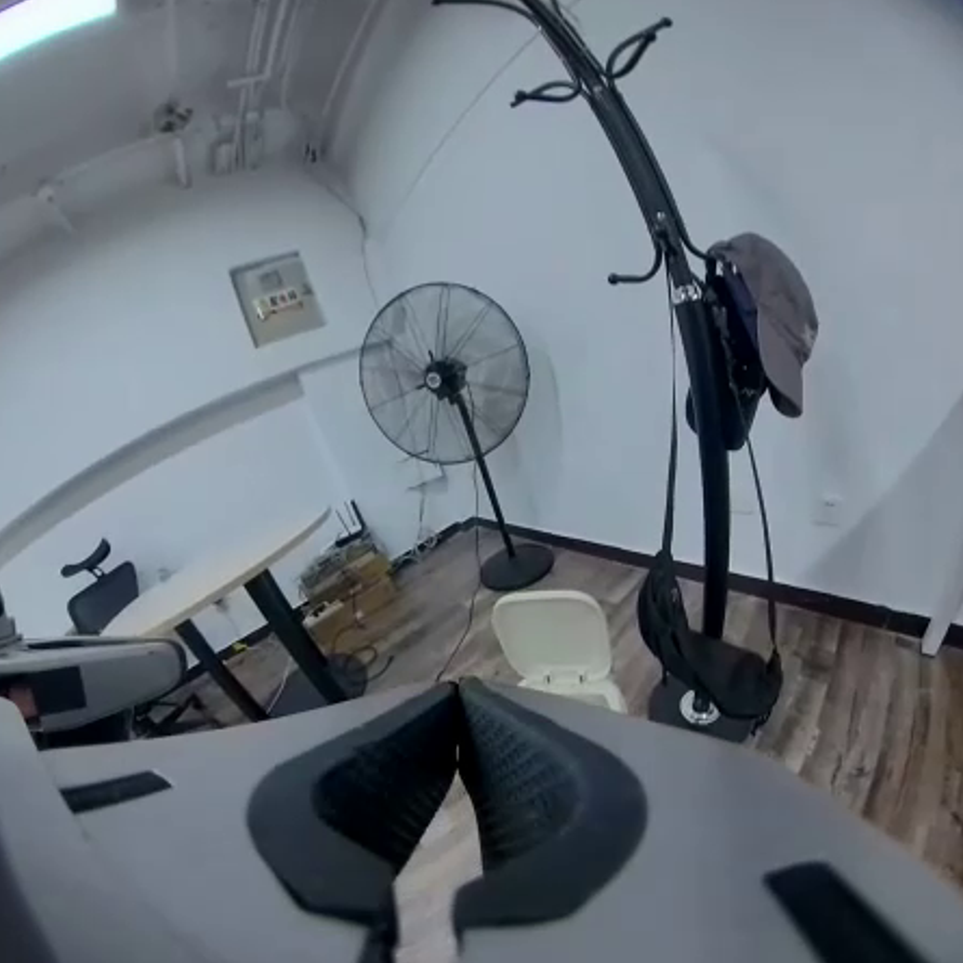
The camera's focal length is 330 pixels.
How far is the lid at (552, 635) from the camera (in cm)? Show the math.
True size: about 19.3 cm
Edge pixels: (496, 635), (609, 635)
Apparent size = 609 - 496 = 113 px
Depth = focal length * true size / apparent size = 330 * 19.3 / 113 = 56.4 cm
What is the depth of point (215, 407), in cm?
176.7
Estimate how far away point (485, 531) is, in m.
2.490
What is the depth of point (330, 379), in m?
2.046
